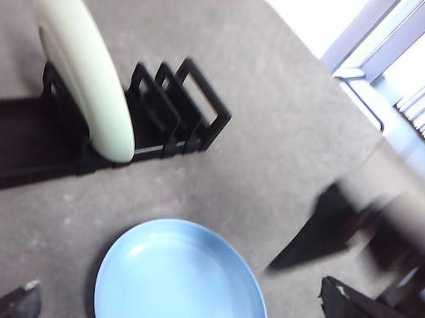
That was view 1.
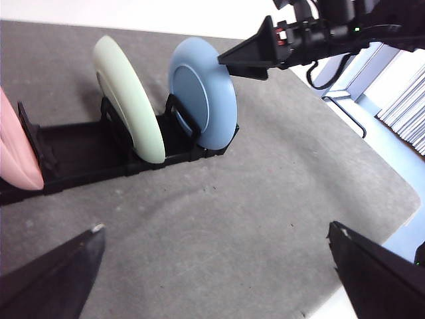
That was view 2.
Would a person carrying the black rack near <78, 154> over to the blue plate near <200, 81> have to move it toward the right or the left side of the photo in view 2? right
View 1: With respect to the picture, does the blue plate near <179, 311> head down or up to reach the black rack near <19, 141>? up
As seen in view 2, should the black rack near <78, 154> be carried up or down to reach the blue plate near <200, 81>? up
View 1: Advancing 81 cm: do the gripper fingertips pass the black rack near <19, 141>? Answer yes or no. yes
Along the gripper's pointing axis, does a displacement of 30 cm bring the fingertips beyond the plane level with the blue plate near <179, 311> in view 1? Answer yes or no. yes
